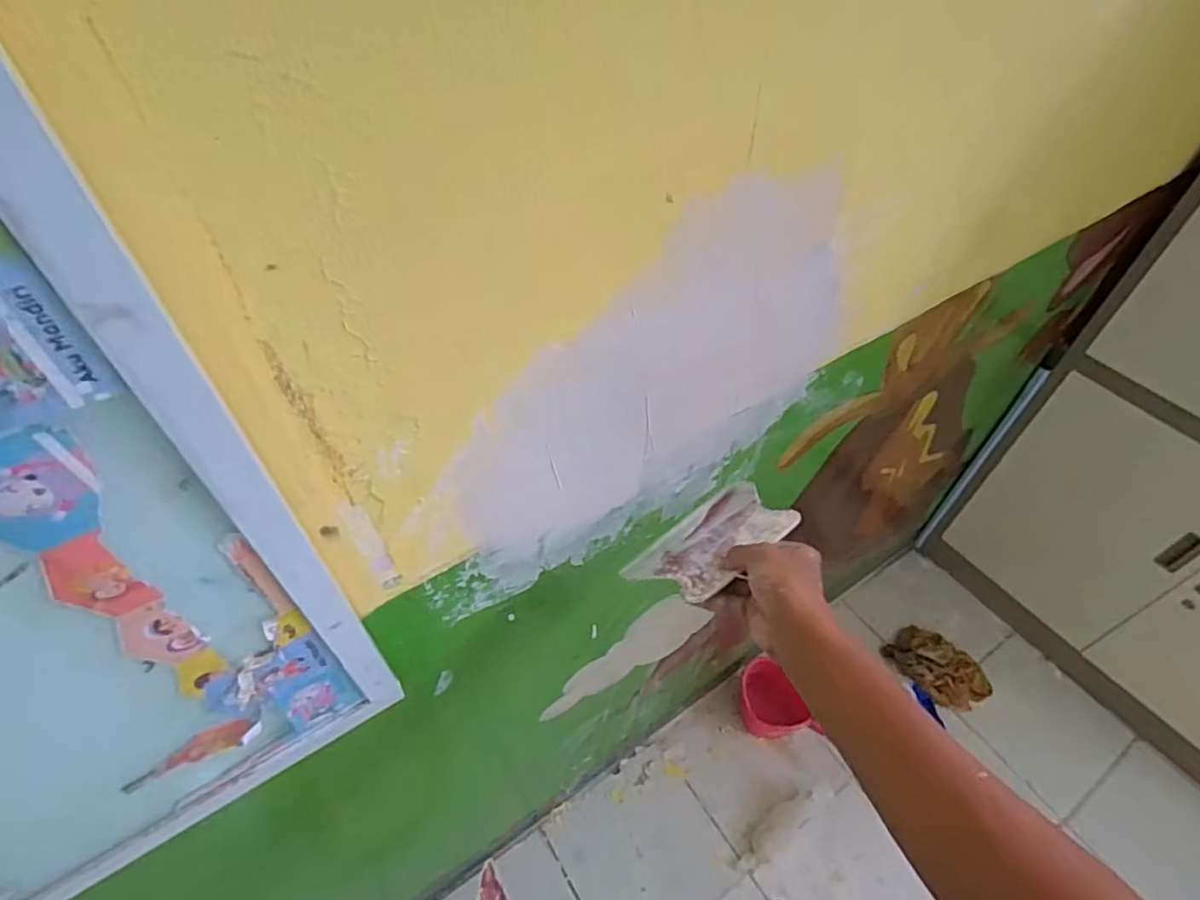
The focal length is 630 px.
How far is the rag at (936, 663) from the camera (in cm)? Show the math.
Edges: (900, 628), (976, 704)
True size ≈ 25.1 cm
Size in the image = √((976 − 900)² + (704 − 628)²) = 107 px
Distance from the camera = focal length × true size / size in the image = 630 × 25.1 / 107 = 147.8 cm
